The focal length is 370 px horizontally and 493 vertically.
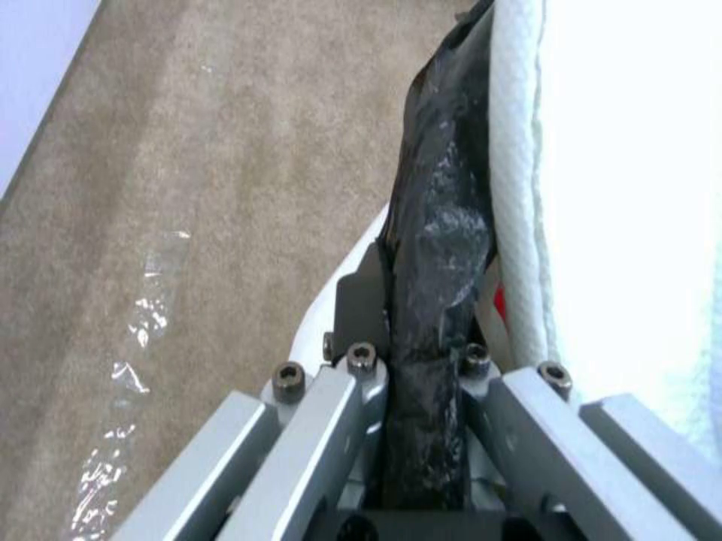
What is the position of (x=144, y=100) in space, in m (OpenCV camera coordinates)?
(-0.376, -0.226, 0.636)

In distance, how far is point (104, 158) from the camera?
1.897ft

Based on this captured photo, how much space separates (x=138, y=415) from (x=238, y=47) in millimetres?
547

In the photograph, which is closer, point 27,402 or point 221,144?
point 27,402

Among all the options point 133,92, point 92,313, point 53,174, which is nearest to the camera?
point 92,313

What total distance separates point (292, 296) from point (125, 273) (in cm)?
23.7

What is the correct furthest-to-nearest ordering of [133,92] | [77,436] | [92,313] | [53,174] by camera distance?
[133,92]
[53,174]
[92,313]
[77,436]

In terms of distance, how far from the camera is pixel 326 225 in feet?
2.05

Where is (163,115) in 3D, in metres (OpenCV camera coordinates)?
(-0.341, -0.205, 0.633)

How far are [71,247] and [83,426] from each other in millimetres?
197

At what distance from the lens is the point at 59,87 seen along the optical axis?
0.59m

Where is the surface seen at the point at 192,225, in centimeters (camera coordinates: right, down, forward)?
(-26.0, -5.5, 57.0)

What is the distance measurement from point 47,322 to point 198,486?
0.56 metres

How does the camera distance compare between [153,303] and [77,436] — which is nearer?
[77,436]

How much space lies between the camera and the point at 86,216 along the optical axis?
1.761 ft

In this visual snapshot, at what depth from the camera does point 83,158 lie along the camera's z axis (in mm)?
570

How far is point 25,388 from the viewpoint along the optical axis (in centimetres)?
44.3

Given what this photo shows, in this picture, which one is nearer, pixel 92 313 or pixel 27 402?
pixel 27 402

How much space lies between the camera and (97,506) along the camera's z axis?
41.7 cm

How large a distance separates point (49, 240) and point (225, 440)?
604 mm

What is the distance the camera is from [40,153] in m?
0.56

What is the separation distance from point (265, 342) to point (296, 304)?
0.06 meters

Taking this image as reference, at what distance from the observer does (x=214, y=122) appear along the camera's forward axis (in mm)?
651
